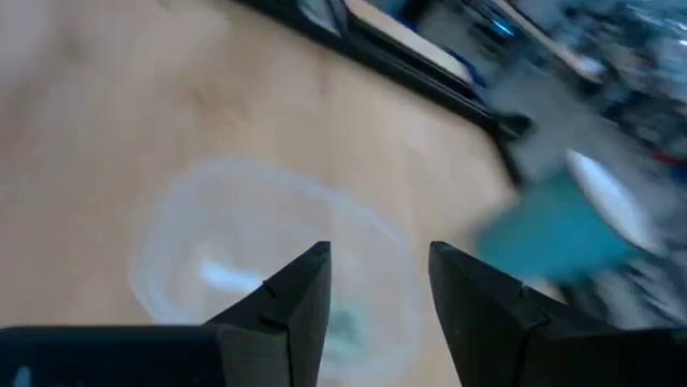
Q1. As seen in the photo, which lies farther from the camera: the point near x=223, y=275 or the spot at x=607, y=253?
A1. the spot at x=607, y=253

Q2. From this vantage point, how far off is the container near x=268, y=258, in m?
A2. around 0.220 metres

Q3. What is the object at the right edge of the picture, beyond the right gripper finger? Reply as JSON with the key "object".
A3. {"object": "teal cup-like object with a pale rim"}

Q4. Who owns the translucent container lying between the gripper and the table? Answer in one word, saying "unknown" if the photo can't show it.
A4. Unknown

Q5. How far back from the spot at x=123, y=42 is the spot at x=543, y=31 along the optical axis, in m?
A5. around 1.879 metres

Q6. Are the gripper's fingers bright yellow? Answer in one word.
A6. No

